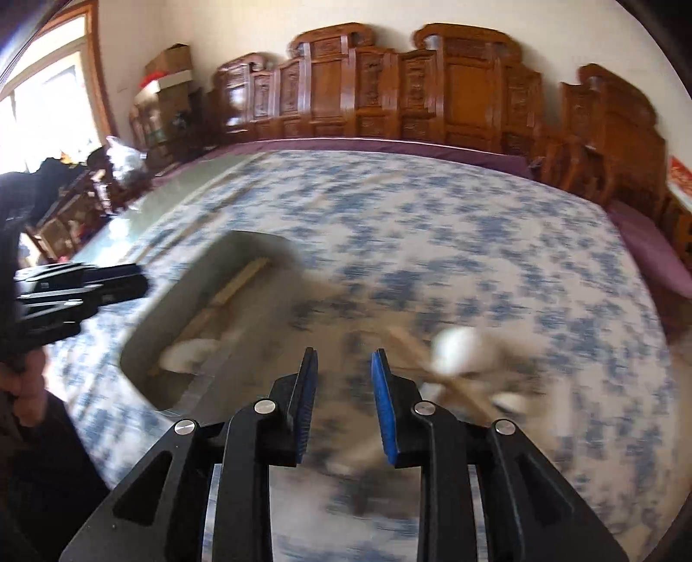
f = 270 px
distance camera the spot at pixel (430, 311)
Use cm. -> That's 25.5 cm.
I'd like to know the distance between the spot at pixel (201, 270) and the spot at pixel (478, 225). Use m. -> Somewhere around 0.379 m.
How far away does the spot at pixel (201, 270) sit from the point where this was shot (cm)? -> Somewhere near 27.5 cm.
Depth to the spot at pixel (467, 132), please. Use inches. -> I'd estimate 37.2 in.
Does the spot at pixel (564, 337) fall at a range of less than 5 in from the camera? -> no
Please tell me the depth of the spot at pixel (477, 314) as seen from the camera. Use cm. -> The camera is 24.5 cm from the spot at pixel (477, 314).
